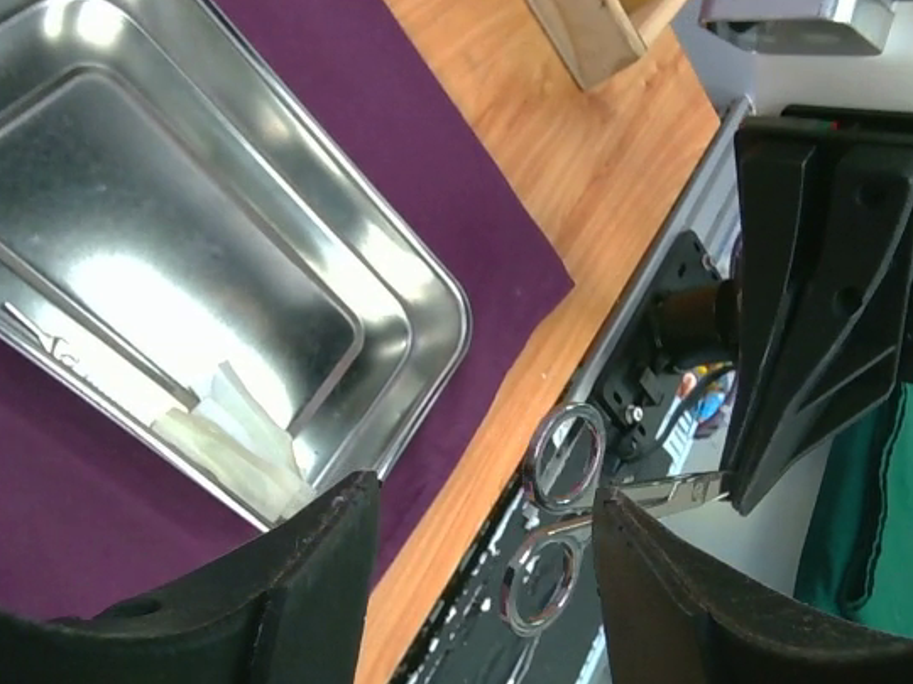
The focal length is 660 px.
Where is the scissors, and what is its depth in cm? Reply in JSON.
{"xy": [665, 497], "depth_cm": 20.4}
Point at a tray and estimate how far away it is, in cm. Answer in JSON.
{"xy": [149, 222], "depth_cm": 29.0}
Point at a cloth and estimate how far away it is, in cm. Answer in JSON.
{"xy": [871, 526], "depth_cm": 63.6}
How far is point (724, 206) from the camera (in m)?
0.623
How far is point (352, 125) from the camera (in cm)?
36.1
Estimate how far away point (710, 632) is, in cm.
6.8
